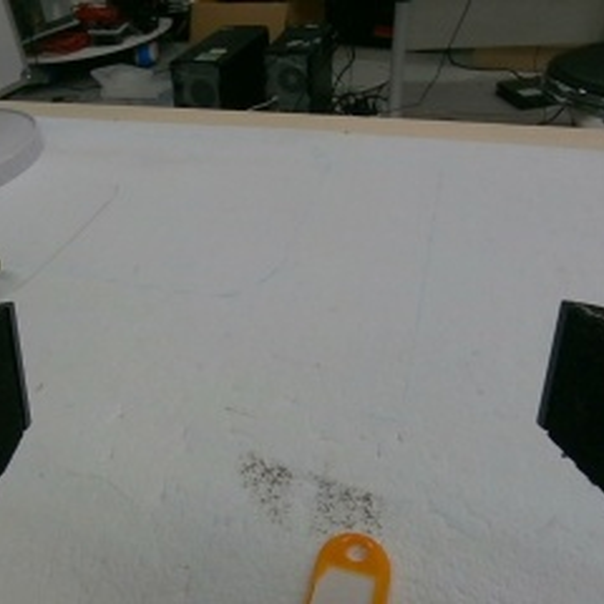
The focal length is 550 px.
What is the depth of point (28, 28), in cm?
253.4
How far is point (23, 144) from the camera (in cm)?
41.2
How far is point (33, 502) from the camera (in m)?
0.194
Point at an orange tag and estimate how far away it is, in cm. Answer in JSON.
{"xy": [351, 572], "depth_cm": 16.2}
